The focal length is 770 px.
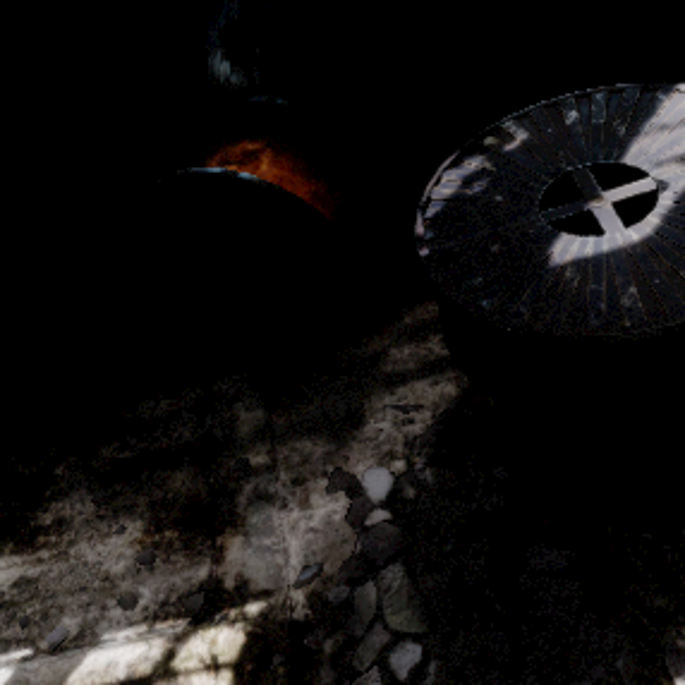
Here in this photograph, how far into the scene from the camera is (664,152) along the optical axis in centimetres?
494

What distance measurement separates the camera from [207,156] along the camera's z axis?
6490mm

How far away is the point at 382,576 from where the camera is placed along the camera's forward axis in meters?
5.38

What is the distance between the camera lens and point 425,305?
709 centimetres

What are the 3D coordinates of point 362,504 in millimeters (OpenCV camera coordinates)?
(110, 1243, 5957)

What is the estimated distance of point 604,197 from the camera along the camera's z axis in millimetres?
4865

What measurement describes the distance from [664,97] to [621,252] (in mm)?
1322

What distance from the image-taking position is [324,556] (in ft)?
18.9

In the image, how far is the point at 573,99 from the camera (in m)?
5.46

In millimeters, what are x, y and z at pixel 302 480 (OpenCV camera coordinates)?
(-361, 1125, 6241)

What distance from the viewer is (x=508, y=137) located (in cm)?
543

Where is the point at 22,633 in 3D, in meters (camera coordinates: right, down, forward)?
(-2.67, 2.43, 5.97)

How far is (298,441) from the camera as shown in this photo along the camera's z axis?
6.49 m
